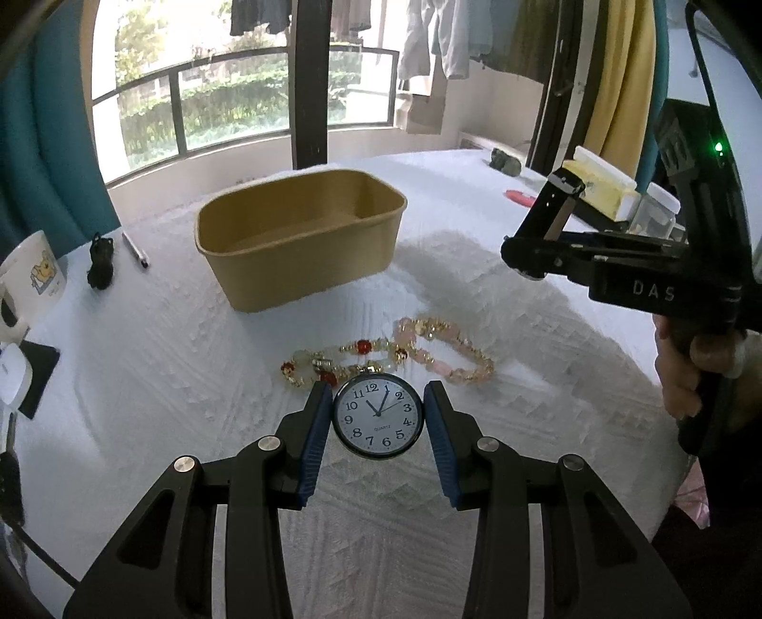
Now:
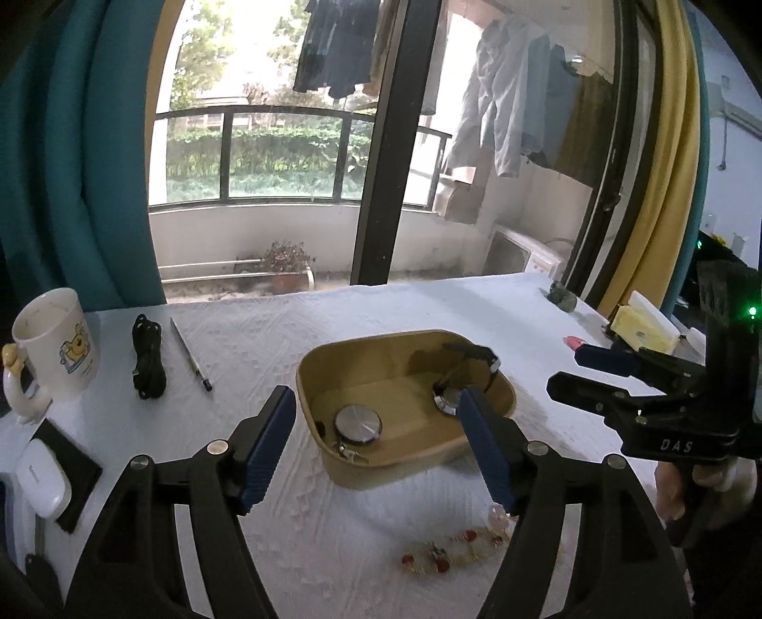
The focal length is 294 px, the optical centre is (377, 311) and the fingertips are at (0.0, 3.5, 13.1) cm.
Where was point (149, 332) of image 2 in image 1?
[102, 244]
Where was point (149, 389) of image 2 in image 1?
[98, 278]
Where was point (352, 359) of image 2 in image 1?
[254, 205]
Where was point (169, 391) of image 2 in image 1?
[116, 279]
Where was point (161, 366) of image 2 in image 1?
[110, 264]
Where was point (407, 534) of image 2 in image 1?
[295, 345]
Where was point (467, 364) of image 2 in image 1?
[371, 194]
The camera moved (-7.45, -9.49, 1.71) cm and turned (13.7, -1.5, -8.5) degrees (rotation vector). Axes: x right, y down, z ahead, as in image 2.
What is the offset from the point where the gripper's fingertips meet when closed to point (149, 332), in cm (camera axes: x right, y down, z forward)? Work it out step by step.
Same point in image 1: (102, 244)
Lens distortion: too large to triangulate
Depth by eye ~ 24.4 cm
Right of the camera ~ -24.3 cm
Down from the camera ~ 2.2 cm
From the fingertips = (right, down, depth) - fingertips = (-24.3, 2.2, 24.4) - (0.0, 3.5, 13.1) = (-24.3, -1.3, 11.3) cm
If I closed now, would that point be between the fingertips? no
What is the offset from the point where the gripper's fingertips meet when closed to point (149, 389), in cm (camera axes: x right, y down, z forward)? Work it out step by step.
Same point in image 1: (98, 278)
Lens distortion: too large to triangulate
Depth by eye ~ 19.6 cm
Right of the camera ~ -20.1 cm
Down from the camera ~ 6.9 cm
From the fingertips = (right, down, depth) - fingertips = (-20.1, 6.9, 19.6) - (0.0, 3.5, 13.1) = (-20.1, 3.4, 6.5) cm
If I closed now, would that point be between the fingertips? no
